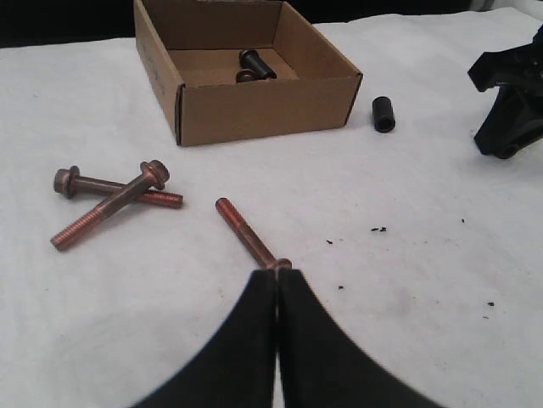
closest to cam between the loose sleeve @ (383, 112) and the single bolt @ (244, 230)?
The single bolt, I think.
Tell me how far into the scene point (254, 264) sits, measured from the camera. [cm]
About 23.9 centimetres from the camera.
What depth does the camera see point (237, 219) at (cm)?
That's 25.2 centimetres.
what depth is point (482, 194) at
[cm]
Close to 32.3 centimetres.
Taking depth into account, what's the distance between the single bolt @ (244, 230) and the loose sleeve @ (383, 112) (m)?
That's roughly 0.185 metres.
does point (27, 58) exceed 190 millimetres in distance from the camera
Yes
